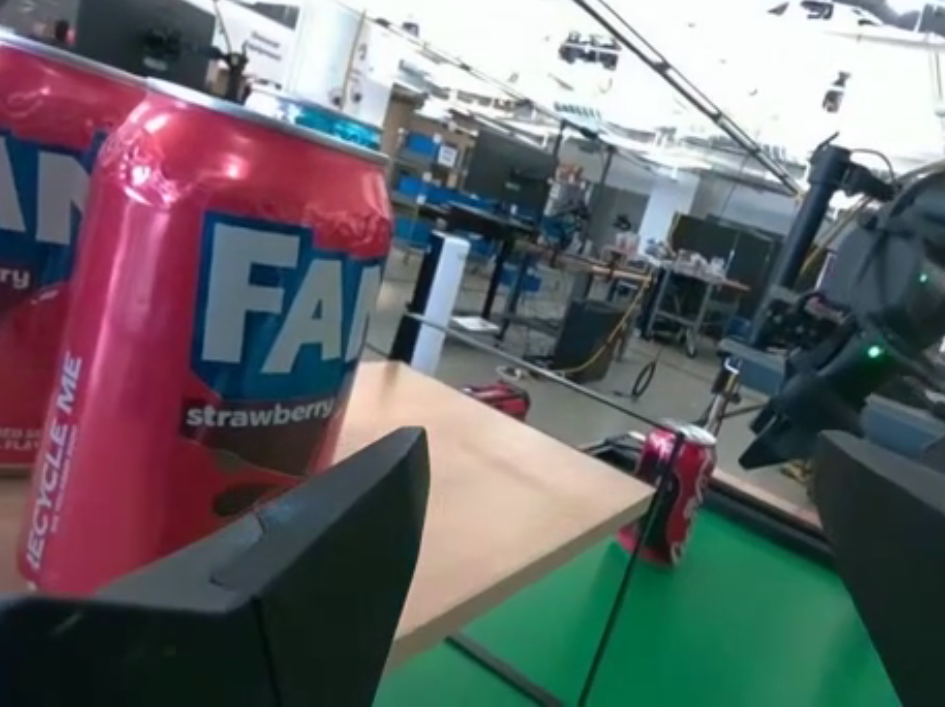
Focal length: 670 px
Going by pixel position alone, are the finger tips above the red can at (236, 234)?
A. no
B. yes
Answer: A.
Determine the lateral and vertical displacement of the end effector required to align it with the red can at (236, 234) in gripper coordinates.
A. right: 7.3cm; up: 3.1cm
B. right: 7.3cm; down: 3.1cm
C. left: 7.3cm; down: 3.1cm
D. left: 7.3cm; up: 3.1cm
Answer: D.
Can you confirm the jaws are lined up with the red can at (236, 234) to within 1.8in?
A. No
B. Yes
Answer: A.
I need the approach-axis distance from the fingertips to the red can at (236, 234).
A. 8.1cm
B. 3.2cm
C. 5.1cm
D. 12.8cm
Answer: B.
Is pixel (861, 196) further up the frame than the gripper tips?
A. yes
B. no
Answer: A.
